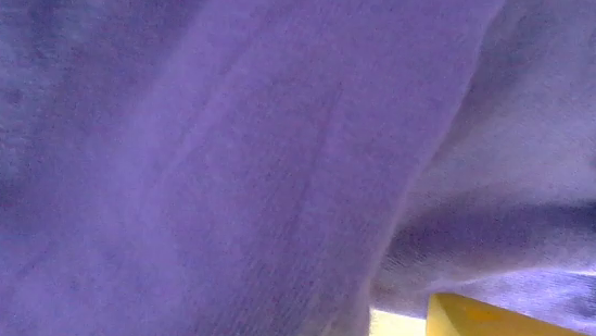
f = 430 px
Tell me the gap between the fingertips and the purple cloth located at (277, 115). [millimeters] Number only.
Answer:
46
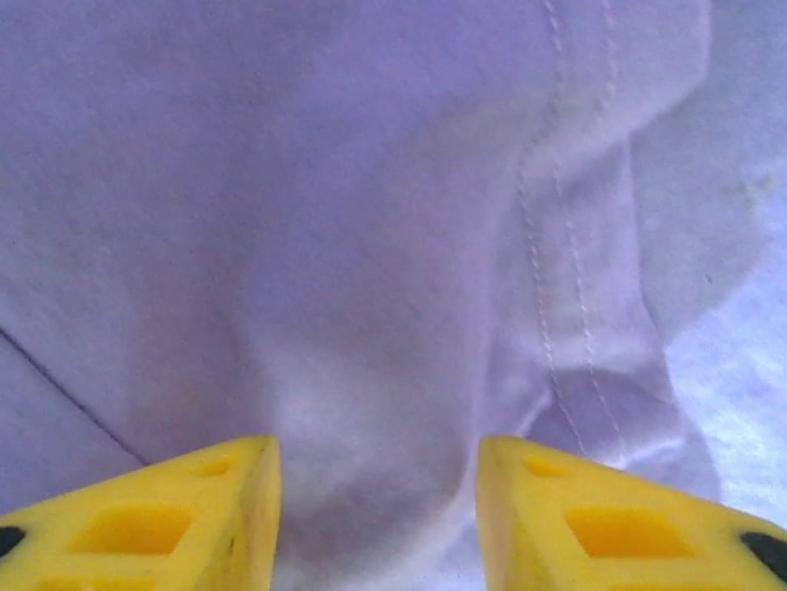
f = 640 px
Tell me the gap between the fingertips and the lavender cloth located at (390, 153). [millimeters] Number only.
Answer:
40
